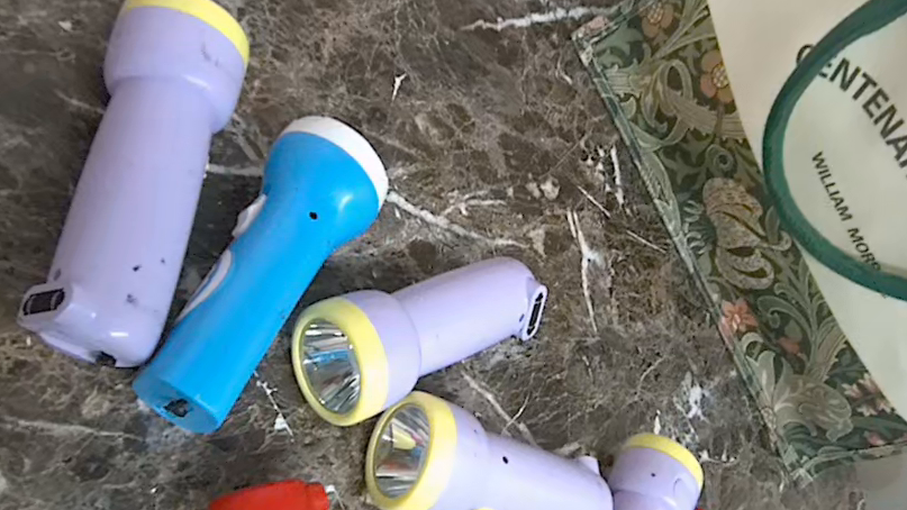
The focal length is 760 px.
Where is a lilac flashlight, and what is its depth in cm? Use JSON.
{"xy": [174, 63], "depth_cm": 25.5}
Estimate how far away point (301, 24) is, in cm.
34.9
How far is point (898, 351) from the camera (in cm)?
44.7
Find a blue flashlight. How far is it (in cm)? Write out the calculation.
Location: (324, 181)
Edge pixels: (180, 425), (355, 131)
Size in the image = sqrt((355 - 180)^2 + (425 - 131)^2) = 342 px
Actual size: about 11.7 cm
Depth = focal length * actual size / size in the image = 760 * 11.7 / 342 = 26.0 cm
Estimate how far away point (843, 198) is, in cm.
41.6
